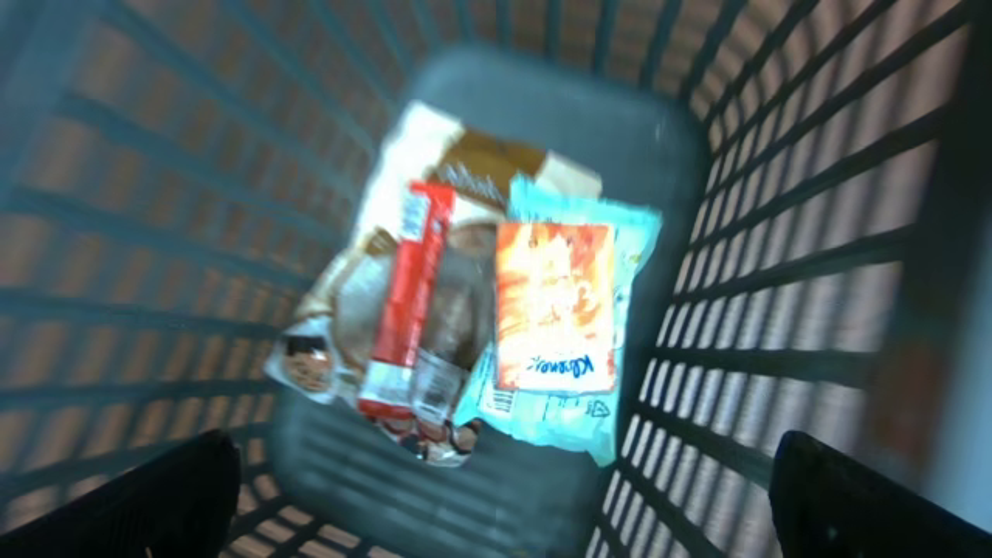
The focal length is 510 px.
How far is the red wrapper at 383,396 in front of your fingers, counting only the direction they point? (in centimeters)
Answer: 18 cm
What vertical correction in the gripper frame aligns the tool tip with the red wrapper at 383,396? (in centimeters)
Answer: 13 cm down
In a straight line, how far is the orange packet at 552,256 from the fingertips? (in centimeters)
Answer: 14 cm
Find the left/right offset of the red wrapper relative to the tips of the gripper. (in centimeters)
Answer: 7 cm to the left
